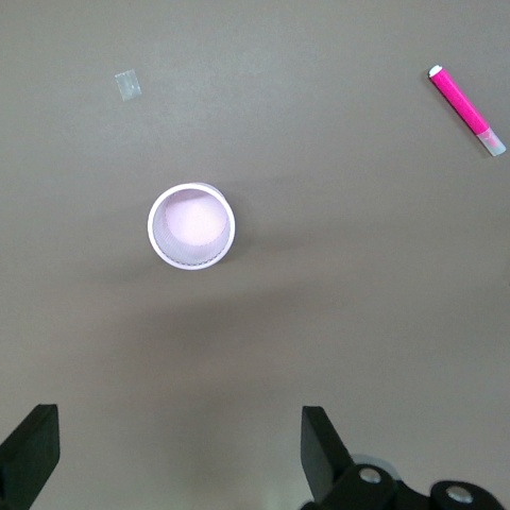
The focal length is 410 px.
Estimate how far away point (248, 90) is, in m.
0.480
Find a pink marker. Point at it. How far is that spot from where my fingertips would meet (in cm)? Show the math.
Where the fingertips would meet: at (181, 415), depth ≈ 16.4 cm
Pink marker: at (441, 79), depth ≈ 46.6 cm
Forward = object depth − fingertip depth = 46.6 − 16.4 = 30.2 cm
Right of the fingertips ≈ 27.8 cm
Down from the fingertips ≈ -26.8 cm
Straight-line distance = √(forward² + right² + down²) = √(30.2² + 27.8² + (-26.8)²) = 49.0 cm
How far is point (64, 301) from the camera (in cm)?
54.2
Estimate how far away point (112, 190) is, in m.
0.509
